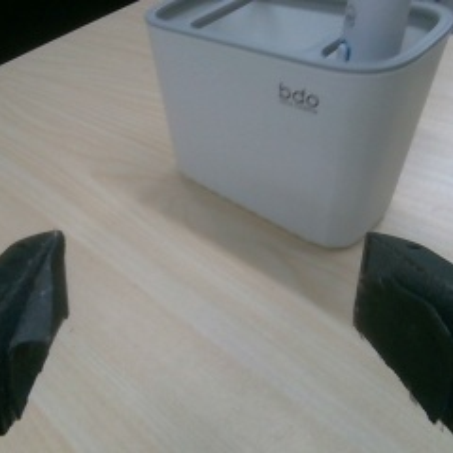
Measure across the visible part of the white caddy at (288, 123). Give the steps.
True span ≈ 14.1 cm
Edge pixels: (168, 123), (418, 123)
Apparent span = 418 - 168 = 250 px
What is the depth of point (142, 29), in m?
0.526
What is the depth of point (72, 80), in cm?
44.7
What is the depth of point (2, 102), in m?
0.434
